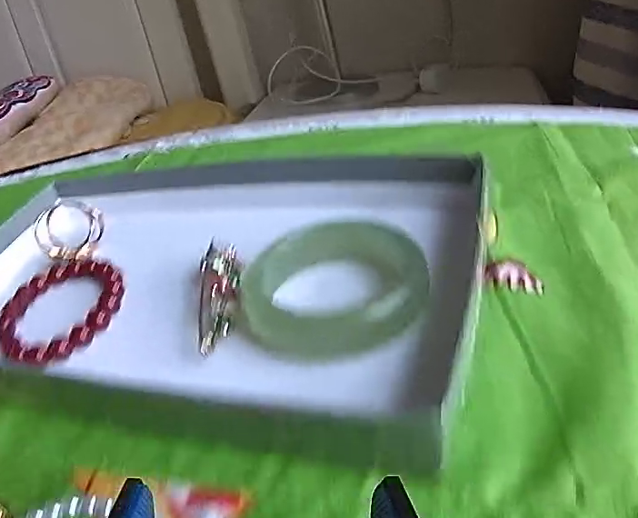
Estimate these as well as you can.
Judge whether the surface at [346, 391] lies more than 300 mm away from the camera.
No.
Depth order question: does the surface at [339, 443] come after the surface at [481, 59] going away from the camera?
No.
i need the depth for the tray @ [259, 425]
~166 mm.
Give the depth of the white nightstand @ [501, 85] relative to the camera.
~885 mm.
